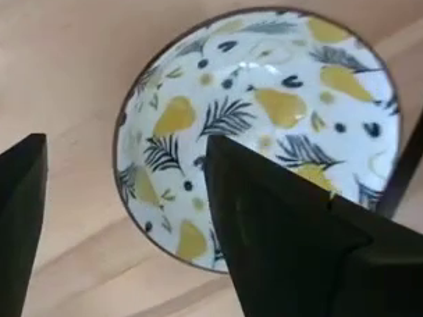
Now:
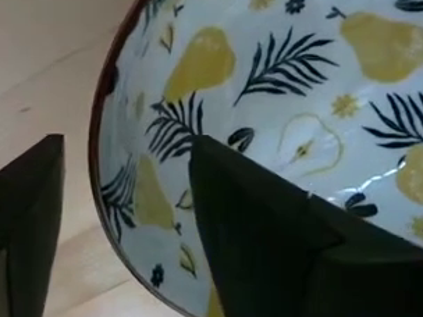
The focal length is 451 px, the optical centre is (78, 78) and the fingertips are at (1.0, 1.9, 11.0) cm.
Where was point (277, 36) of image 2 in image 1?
[219, 101]
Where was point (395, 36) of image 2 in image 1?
[285, 101]
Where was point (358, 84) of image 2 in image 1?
[269, 129]
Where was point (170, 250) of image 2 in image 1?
[156, 216]
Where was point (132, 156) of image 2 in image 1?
[134, 163]
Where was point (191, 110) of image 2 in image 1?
[170, 143]
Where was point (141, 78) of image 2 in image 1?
[139, 123]
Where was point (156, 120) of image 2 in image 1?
[149, 147]
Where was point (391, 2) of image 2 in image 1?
[279, 82]
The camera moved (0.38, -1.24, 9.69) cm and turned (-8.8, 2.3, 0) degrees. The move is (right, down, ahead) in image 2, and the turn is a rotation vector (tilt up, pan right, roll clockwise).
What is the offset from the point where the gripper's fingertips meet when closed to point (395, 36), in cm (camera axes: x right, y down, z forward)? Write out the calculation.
Same point in image 1: (285, 101)
Lens distortion: small
Without the rotation = (285, 101) rotated by (8.8, -2.3, 0) degrees = (264, 32)
Disparity in x = 264 - 395 = -131 px
Pixels from centre = 264 - 78 = 186 px
Depth = (focal length * move right - pixels from centre * move ahead) / disparity = (451 * 0.38 - 186 * 9.69) / (-131) = (171.38 - 1802.34) / (-131) = -1630.96 / (-131) = 12.5 cm
Right of the camera = (x - centre x) * depth / focal length = (395 - 78) * 12.5 / 451 = 8.8 cm
Down from the camera = (y - centre y) * depth / focal length = (36 - 78) * 12.5 / 451 = -1.2 cm
Offset = (right, down, depth) - fingertips = (8.8, -1.2, 12.5) - (1.0, 1.9, 11.0) = (7.8, -3.1, 1.5) cm
Would closing now pinch that exact spot? no
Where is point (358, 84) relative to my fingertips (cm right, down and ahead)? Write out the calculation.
Same point in image 1: (269, 129)
Lens distortion: small
Without the rotation = (269, 129) rotated by (8.8, -2.3, 0) degrees = (247, 59)
Disparity in x = 247 - 358 = -111 px
Pixels from centre = 247 - 78 = 169 px
Depth = (focal length * move right - pixels from centre * move ahead) / disparity = (451 * 0.38 - 169 * 9.69) / (-111) = (171.38 - 1637.61) / (-111) = -1466.23 / (-111) = 13.2 cm
Right of the camera = (x - centre x) * depth / focal length = (358 - 78) * 13.2 / 451 = 8.2 cm
Down from the camera = (y - centre y) * depth / focal length = (84 - 78) * 13.2 / 451 = 0.2 cm
Offset = (right, down, depth) - fingertips = (8.2, 0.2, 13.2) - (1.0, 1.9, 11.0) = (7.2, -1.7, 2.2) cm
Would closing now pinch that exact spot? no
